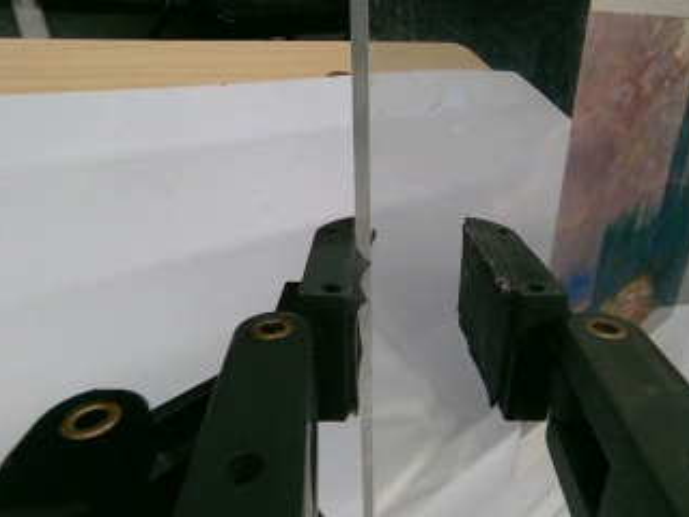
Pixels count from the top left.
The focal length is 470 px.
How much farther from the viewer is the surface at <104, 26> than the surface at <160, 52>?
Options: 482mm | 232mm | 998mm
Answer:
998mm
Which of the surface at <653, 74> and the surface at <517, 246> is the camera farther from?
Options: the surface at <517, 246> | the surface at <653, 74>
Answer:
the surface at <653, 74>
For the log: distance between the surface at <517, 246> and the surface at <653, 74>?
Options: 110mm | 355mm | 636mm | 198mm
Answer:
110mm
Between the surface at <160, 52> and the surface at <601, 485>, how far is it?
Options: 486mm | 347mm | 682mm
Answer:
486mm
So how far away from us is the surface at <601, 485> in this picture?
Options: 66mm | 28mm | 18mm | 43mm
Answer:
66mm
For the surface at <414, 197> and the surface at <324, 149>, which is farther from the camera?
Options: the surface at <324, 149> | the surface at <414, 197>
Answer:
the surface at <324, 149>
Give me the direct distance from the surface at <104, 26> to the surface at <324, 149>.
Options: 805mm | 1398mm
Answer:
1398mm
